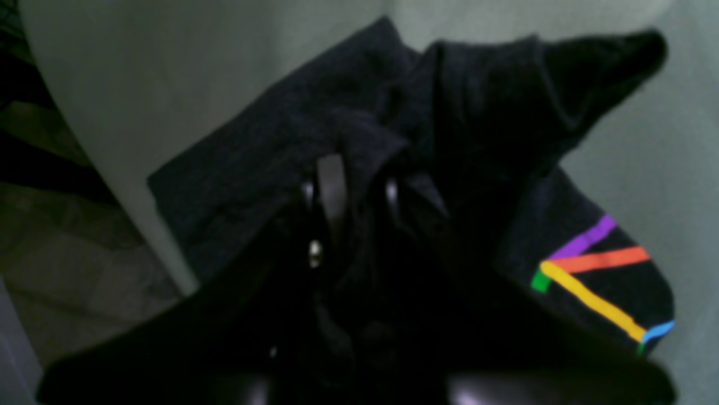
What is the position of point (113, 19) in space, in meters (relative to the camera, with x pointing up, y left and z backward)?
(0.125, 0.169, -0.208)

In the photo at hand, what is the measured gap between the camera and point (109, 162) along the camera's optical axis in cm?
20.4

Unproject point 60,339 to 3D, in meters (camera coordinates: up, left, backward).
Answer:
(-0.443, 0.972, -0.982)

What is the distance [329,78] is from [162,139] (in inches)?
4.72

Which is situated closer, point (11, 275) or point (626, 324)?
point (626, 324)

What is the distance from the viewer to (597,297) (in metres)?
0.111

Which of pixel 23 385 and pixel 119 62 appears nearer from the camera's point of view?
pixel 119 62

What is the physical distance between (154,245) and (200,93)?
0.102 metres

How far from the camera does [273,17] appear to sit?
0.195 metres

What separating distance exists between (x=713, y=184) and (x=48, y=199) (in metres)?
1.505

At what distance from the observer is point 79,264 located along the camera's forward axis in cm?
98.9

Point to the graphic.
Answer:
[597,261]

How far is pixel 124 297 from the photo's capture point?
960 mm

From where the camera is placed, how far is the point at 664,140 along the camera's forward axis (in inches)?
6.51

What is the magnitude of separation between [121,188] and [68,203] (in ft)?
3.740

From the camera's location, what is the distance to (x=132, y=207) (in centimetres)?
20.0

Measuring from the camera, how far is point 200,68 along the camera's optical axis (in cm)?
19.9

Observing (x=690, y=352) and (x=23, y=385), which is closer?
(x=690, y=352)
